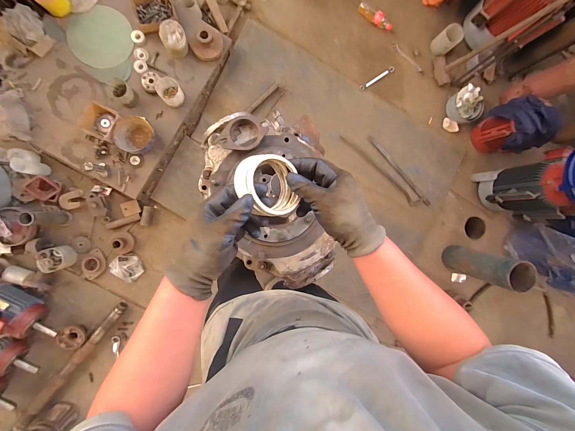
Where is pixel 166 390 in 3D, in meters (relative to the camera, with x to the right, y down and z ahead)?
(-0.159, 0.230, 0.338)

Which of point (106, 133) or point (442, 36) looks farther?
point (442, 36)

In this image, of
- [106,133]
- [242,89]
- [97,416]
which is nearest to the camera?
[97,416]

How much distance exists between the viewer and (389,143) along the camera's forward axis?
4.930 feet

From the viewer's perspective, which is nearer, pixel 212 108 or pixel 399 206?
pixel 212 108

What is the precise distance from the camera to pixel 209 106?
1403 mm

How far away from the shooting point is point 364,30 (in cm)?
149.9

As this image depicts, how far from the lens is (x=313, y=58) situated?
1.416m

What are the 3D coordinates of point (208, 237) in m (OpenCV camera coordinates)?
(-0.101, 0.029, 0.330)

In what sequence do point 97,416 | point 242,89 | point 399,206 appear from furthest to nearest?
point 399,206 → point 242,89 → point 97,416

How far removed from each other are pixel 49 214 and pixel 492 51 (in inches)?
95.84

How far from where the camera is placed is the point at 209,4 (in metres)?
1.350

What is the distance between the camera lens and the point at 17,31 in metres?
1.130

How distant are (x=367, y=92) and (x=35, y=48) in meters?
1.643

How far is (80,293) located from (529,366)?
5.566 feet

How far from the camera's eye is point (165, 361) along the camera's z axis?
0.336m

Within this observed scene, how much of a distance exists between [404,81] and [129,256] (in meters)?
1.811

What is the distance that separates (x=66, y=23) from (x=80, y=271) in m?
1.183

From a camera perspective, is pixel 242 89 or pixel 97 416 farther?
pixel 242 89

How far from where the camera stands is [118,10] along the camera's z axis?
4.034ft

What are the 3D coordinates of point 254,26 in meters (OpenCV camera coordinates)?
(-0.186, -1.057, 1.443)

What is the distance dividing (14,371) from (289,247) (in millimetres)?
1613

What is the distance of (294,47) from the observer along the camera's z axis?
139.4 centimetres
